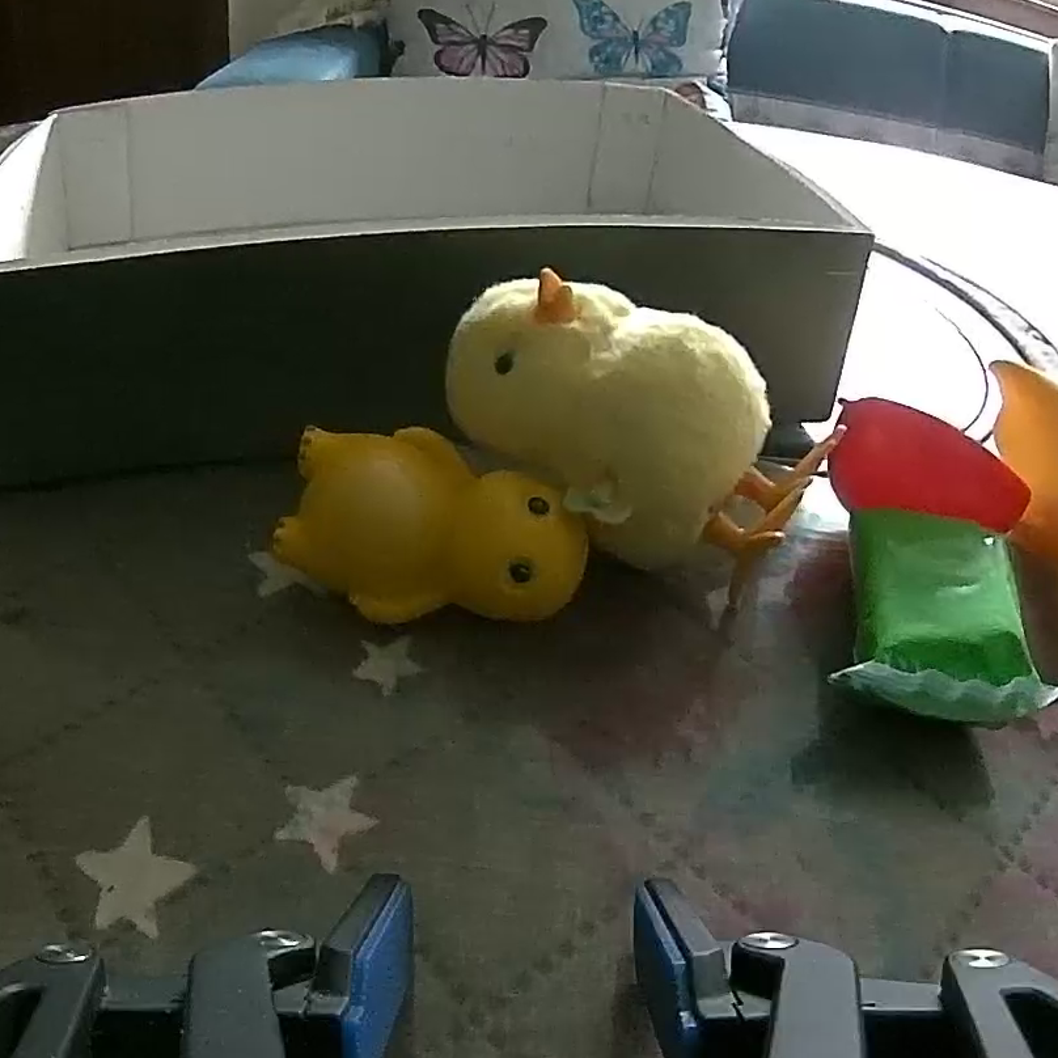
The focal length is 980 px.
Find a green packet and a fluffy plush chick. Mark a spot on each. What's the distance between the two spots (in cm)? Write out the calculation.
Green packet: at (938, 608), depth ≈ 20.6 cm
Fluffy plush chick: at (610, 411), depth ≈ 19.5 cm
Difference in the image plane ≈ 8.5 cm
Depth difference = 20.6 - 19.5 = 1.1 cm
Straight-line distance = √(difference in the image plane² + depth difference²) = √(8.5² + 1.1²) = 8.6 cm
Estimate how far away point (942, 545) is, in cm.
22.3
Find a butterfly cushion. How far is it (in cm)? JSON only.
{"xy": [561, 11], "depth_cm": 140.3}
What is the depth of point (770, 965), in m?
0.106
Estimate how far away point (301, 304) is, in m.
0.235
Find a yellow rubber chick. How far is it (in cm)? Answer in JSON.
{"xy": [436, 541], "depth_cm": 20.8}
